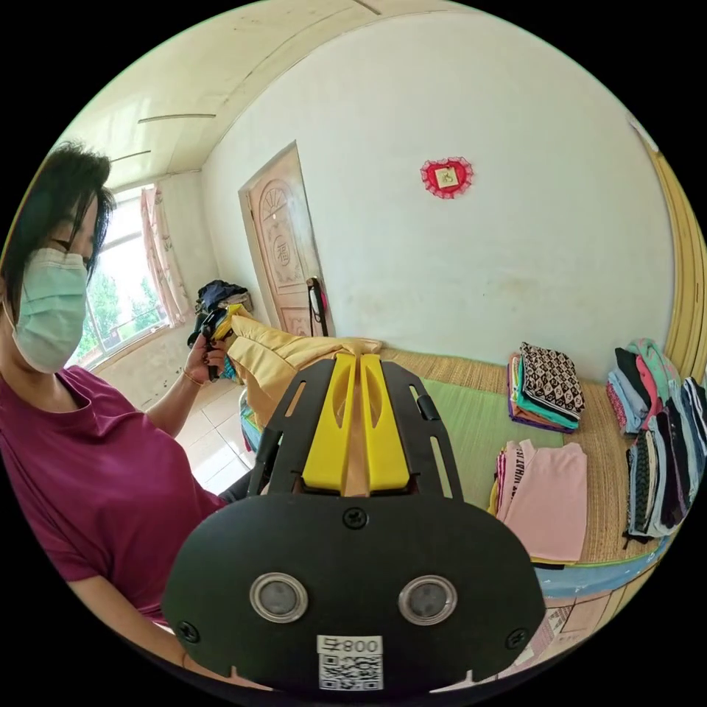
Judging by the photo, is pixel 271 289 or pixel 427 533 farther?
pixel 271 289

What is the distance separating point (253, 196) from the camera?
5.495 ft

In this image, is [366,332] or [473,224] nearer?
[473,224]

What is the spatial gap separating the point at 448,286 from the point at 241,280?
2.496 meters

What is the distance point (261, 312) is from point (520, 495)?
2.822m

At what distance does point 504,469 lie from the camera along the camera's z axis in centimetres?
52.4

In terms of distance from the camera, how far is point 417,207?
3.223 ft

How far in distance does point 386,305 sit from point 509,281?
811mm

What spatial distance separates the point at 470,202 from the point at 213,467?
9.107 feet

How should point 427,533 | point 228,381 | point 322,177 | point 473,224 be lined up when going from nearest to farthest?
1. point 427,533
2. point 473,224
3. point 322,177
4. point 228,381

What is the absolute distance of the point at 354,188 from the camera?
1.106 metres

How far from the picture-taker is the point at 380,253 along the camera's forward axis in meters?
1.260

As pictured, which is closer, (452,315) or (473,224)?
(473,224)

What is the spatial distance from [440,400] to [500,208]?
3.496 ft

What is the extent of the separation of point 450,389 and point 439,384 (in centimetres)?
7.1

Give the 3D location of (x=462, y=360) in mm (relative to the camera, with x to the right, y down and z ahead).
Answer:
(688, 6, 1241)

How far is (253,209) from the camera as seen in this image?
176.6cm

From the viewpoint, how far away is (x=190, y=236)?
2142 millimetres

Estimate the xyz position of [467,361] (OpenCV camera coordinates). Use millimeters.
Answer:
(716, 10, 1231)

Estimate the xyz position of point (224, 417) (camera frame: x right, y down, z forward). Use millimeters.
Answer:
(-1602, 705, 2155)

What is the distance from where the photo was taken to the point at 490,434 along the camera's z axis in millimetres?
741

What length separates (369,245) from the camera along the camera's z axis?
4.181ft

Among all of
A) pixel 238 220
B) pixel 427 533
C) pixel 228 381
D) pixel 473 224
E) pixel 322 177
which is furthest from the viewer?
pixel 228 381
